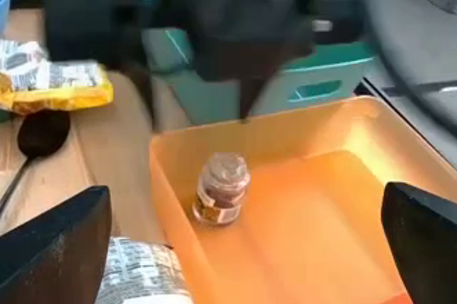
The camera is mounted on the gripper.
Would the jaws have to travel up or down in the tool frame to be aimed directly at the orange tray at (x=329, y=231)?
down
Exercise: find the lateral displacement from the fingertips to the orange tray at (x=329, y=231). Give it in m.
right by 0.092 meters
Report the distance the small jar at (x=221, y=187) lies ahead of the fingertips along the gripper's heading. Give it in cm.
approximately 22.2 centimeters
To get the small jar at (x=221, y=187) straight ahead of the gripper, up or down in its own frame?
down
